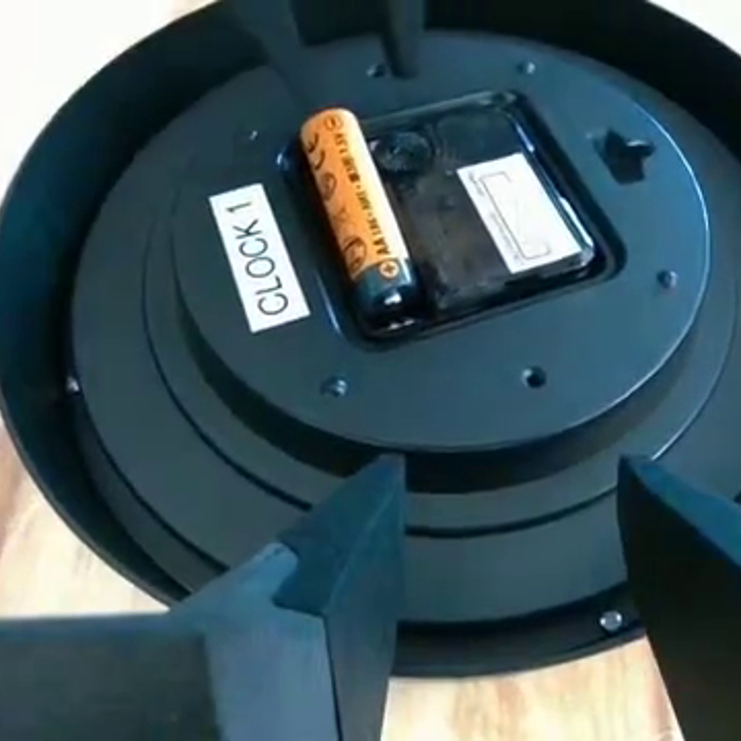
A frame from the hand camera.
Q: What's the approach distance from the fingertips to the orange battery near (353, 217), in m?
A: 0.057 metres
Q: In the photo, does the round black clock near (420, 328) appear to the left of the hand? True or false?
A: true
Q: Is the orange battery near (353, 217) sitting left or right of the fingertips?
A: left
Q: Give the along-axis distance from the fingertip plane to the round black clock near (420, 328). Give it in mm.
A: 42 millimetres
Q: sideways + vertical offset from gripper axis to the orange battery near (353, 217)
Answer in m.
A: 0.035 metres to the left / 0.036 metres up
